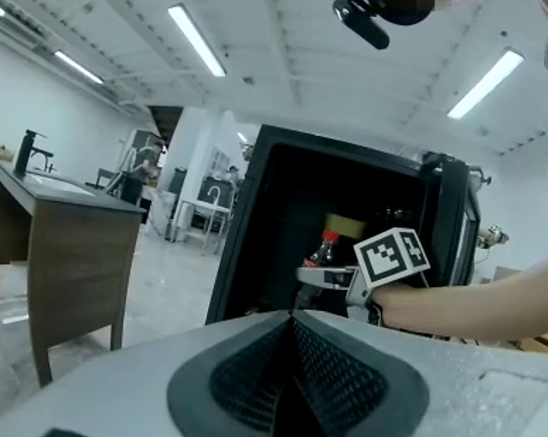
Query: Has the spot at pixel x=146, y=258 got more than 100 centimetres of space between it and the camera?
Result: yes
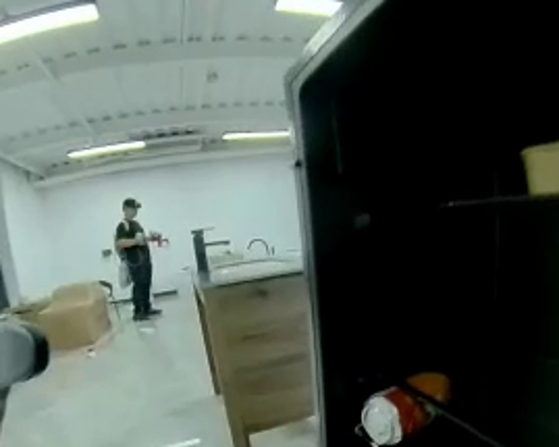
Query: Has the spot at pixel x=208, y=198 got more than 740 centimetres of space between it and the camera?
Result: no
